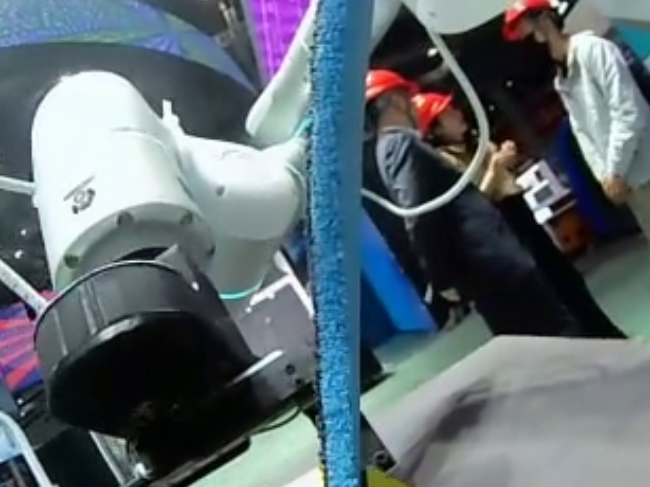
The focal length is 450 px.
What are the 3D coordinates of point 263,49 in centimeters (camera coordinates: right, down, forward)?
(-91.9, -280.7, 602.1)

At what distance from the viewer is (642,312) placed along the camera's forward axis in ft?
7.447

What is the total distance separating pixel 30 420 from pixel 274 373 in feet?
27.530

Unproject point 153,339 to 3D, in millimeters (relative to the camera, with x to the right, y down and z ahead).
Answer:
(-55, 29, 133)

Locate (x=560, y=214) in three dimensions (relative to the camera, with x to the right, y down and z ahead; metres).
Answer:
(2.706, -0.404, 4.716)

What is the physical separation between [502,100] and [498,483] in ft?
22.670

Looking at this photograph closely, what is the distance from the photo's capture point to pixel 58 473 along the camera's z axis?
19.554ft

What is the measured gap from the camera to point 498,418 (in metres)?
0.459

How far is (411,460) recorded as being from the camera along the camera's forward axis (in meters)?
0.492

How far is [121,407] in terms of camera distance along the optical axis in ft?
0.472

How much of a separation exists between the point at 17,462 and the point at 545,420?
6313 mm

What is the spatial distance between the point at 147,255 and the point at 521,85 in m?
7.182

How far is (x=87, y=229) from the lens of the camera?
0.636ft

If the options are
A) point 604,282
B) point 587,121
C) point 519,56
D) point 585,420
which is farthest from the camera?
point 519,56

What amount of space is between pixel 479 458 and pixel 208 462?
1.043 ft

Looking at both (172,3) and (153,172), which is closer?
(153,172)

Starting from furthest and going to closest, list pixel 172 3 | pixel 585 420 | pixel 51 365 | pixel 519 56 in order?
pixel 519 56 → pixel 172 3 → pixel 585 420 → pixel 51 365

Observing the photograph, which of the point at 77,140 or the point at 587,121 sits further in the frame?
the point at 587,121

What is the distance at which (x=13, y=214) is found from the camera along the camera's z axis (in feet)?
18.009

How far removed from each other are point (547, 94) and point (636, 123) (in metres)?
5.457

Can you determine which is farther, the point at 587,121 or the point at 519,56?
the point at 519,56

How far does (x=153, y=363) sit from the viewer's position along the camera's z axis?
5.51 inches

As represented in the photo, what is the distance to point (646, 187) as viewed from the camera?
1437mm
